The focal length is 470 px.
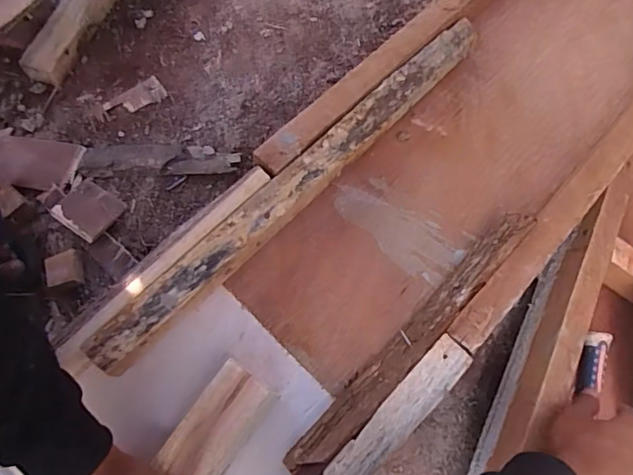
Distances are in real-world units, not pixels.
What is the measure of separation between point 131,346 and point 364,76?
40.5 cm

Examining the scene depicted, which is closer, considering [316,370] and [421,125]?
[316,370]

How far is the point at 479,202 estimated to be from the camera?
0.584m

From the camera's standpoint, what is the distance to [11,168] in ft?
2.471

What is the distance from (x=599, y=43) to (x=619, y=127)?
20.1 centimetres

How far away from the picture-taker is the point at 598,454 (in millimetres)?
424

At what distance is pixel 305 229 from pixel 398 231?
0.365ft

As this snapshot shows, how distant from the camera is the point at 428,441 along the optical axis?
22.60 inches

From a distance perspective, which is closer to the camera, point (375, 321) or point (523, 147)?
point (375, 321)

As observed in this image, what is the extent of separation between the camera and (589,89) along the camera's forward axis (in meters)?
0.663

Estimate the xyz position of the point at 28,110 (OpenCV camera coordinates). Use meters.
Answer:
(-0.498, -0.221, 0.819)

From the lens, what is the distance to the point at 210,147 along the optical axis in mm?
724

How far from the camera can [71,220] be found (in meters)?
0.688

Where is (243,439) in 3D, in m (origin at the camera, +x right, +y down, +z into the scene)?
(-0.074, 0.204, 0.479)

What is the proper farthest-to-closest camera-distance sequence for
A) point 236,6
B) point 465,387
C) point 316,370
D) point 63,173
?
point 236,6 → point 63,173 → point 465,387 → point 316,370

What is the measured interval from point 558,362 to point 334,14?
24.35 inches

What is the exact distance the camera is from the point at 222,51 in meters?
0.798

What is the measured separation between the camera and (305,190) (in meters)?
0.535

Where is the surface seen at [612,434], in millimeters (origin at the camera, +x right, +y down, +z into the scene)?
(281, 187, 449)

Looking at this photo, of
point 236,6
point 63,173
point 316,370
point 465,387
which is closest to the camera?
point 316,370

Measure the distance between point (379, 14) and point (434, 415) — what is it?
618mm

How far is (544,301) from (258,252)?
0.353 meters

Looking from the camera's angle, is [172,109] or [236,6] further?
[236,6]
